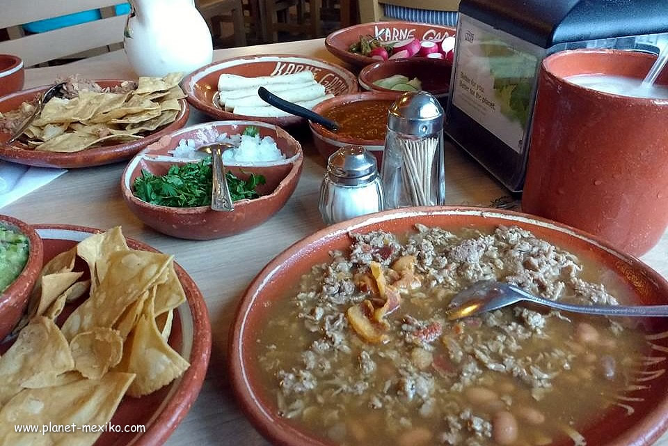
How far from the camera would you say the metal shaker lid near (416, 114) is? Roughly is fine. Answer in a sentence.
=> I'd say 57 cm.
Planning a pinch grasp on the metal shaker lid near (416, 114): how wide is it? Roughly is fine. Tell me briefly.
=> The metal shaker lid near (416, 114): about 4 cm.
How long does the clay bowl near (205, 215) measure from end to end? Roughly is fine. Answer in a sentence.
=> That's around 14 cm.
